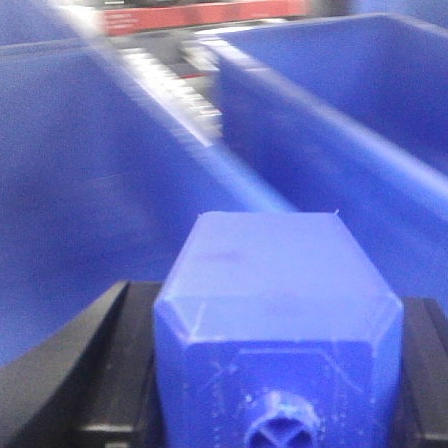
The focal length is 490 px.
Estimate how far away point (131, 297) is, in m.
0.11
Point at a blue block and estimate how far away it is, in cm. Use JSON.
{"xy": [278, 325], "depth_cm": 8.0}
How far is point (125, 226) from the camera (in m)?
0.59
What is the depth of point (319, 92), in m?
0.79
